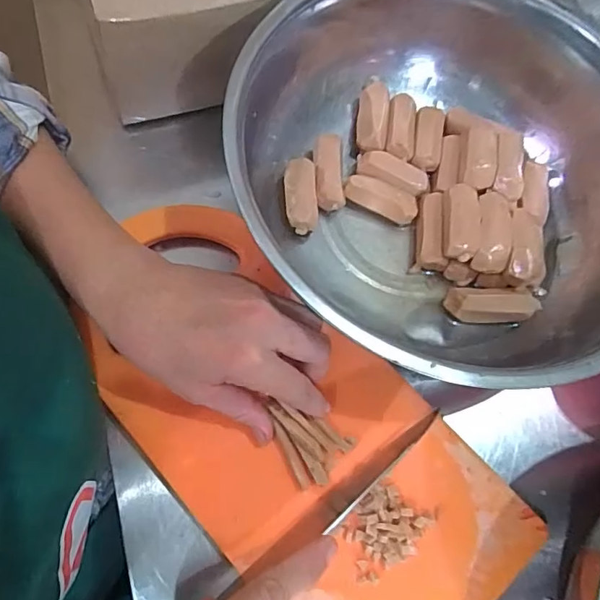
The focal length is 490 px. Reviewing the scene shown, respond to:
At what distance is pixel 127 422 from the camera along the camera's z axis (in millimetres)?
270

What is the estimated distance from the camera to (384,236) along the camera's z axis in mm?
342

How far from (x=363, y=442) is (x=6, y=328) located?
200mm

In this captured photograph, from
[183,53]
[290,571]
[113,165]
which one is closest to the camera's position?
[290,571]

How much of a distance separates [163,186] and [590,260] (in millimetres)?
288

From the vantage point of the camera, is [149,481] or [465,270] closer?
[149,481]

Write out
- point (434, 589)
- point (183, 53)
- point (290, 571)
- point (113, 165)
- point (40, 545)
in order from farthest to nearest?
1. point (113, 165)
2. point (183, 53)
3. point (434, 589)
4. point (290, 571)
5. point (40, 545)

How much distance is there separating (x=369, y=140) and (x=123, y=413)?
9.40 inches

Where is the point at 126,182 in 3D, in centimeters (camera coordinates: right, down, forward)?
(-12.9, -8.6, 34.9)

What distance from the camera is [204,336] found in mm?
221

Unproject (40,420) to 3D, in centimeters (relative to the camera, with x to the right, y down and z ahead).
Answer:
(-11.1, 5.2, 19.6)

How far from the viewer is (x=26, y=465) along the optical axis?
187 mm

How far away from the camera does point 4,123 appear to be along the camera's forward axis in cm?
24.9

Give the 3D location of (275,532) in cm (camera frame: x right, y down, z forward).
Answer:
(-1.5, 12.8, 26.7)

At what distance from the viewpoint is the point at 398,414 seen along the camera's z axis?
29.7 cm

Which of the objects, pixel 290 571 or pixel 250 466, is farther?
pixel 250 466

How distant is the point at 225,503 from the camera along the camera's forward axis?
26.8 cm

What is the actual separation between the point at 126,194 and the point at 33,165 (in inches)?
3.56

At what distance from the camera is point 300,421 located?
27.8cm

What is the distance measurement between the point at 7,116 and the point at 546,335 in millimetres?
334

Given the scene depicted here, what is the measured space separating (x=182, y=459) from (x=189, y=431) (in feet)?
0.051

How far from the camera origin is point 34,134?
26.1 cm
